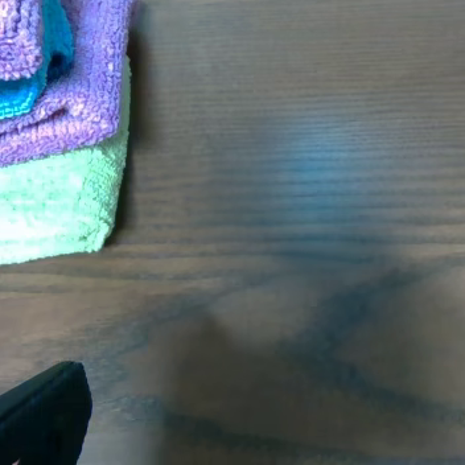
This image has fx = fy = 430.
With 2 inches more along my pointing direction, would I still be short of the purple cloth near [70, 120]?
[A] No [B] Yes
[B]
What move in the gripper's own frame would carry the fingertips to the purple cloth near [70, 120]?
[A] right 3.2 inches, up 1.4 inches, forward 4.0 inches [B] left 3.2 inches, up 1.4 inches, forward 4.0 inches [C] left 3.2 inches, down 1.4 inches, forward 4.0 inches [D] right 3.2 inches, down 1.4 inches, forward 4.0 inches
[B]
